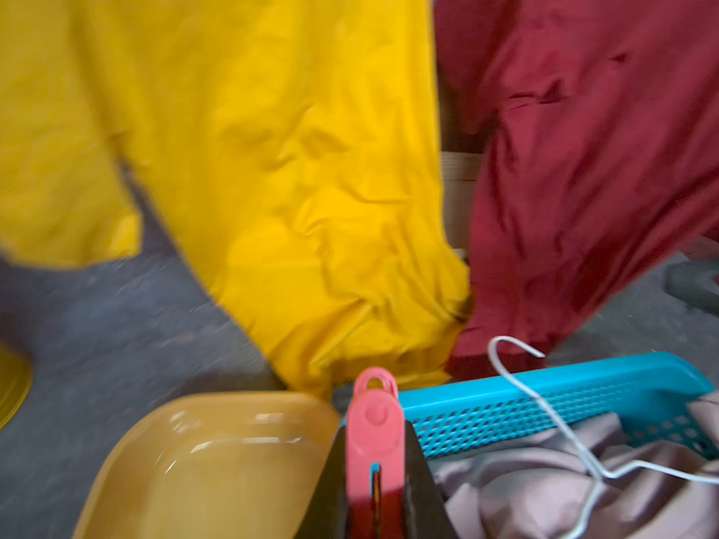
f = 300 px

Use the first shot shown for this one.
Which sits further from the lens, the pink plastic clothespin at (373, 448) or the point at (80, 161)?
point at (80, 161)
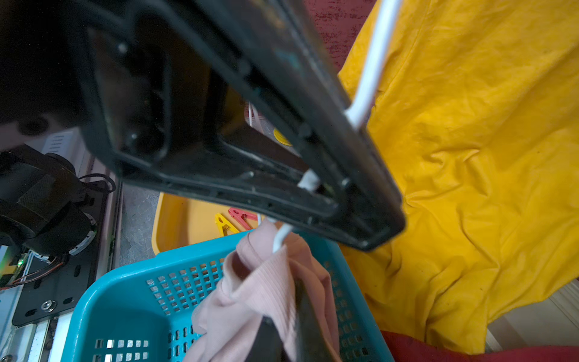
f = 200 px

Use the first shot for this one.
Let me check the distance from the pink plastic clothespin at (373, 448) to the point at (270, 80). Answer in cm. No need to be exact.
25
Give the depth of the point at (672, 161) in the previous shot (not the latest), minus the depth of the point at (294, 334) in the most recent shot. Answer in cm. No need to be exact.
29
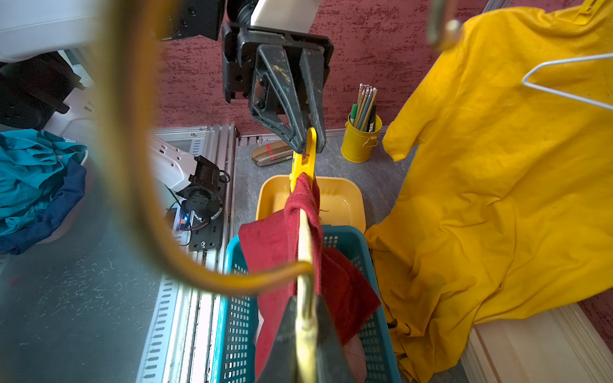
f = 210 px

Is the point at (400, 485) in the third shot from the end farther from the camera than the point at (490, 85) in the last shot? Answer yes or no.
No.
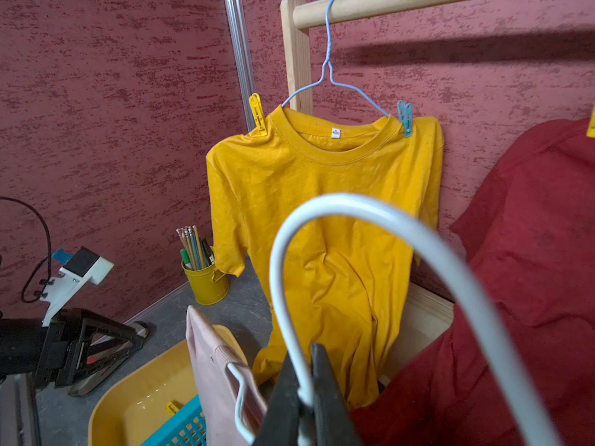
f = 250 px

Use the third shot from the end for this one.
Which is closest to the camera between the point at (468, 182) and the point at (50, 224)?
point at (50, 224)
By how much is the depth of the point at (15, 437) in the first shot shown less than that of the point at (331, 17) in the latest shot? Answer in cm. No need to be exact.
8
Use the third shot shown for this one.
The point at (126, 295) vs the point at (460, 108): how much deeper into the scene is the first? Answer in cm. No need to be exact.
10
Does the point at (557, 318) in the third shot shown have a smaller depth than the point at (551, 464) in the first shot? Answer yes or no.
No.
